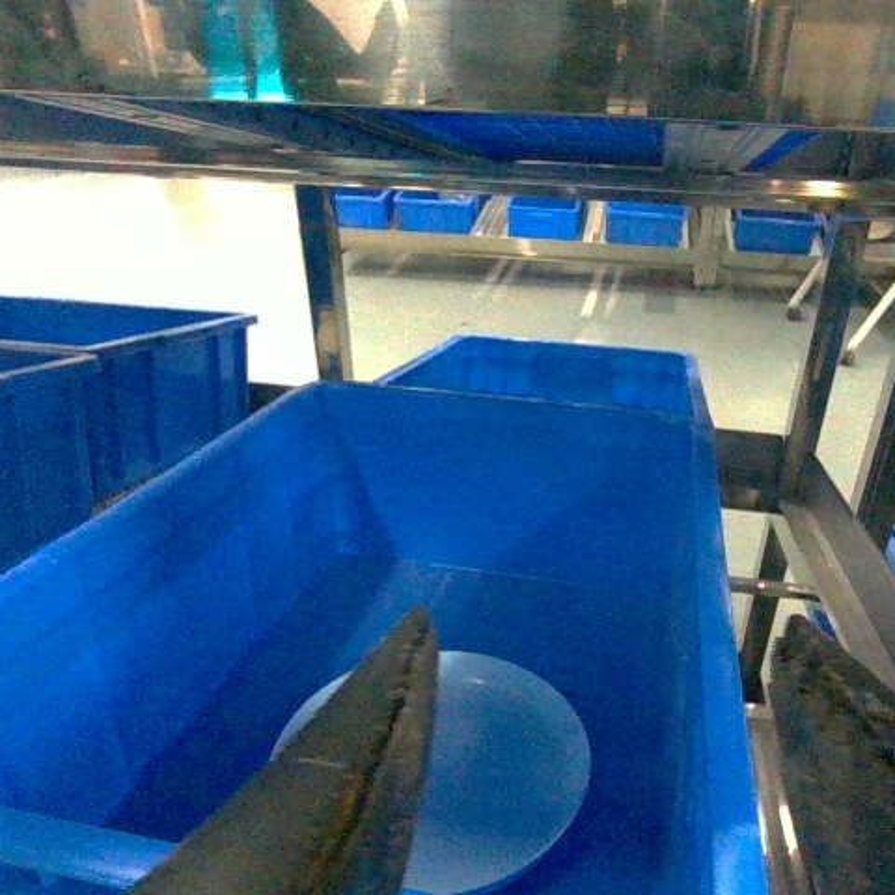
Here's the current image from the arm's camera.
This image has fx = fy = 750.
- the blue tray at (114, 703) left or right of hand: left
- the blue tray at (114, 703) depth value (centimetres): 40.2
